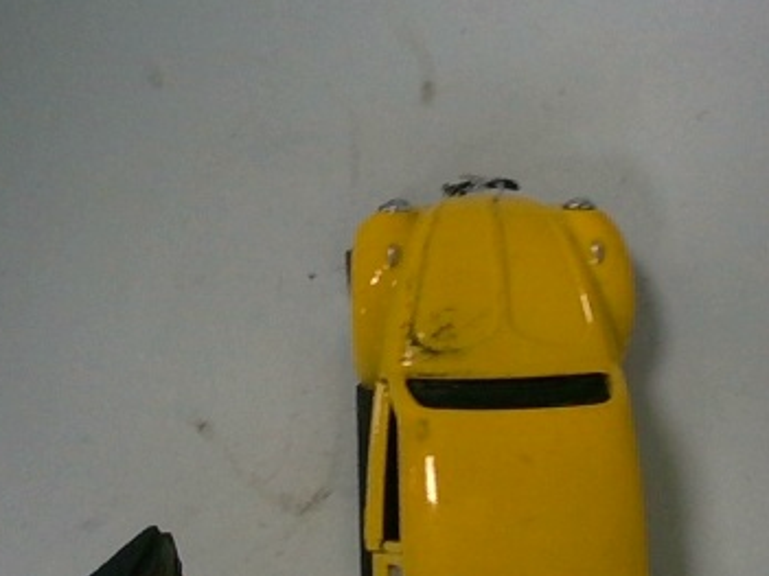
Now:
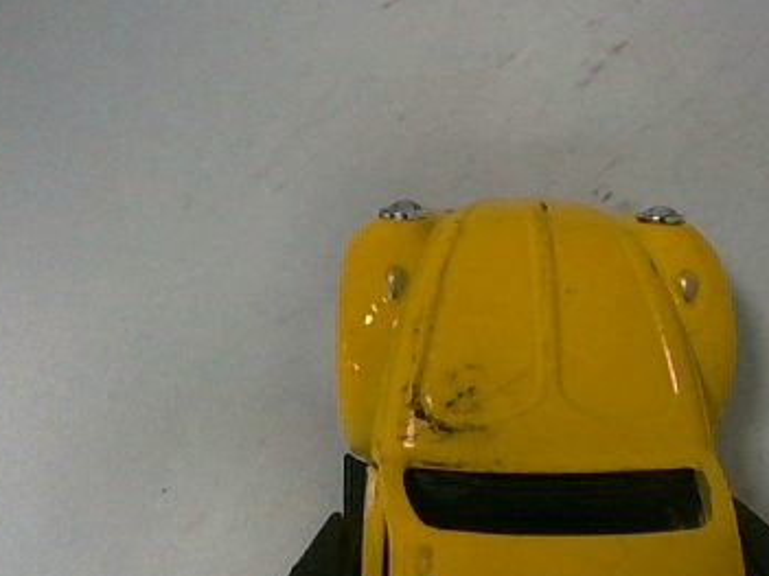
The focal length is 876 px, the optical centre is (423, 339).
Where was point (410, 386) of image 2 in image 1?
moved
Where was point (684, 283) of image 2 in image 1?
moved
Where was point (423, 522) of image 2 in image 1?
moved
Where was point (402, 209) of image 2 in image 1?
moved
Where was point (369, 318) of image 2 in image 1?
moved
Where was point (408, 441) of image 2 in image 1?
moved
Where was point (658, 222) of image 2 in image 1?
moved
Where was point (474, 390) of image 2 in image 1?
moved
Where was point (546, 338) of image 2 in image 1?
moved
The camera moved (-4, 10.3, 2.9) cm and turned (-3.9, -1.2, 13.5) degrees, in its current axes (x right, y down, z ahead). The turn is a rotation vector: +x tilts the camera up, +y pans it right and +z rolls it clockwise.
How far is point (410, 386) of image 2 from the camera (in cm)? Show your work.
In image 1: it moved, so can't triangulate
Depth ≈ 9.2 cm
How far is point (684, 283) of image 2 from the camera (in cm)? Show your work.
In image 1: it moved, so can't triangulate
Depth ≈ 10.4 cm
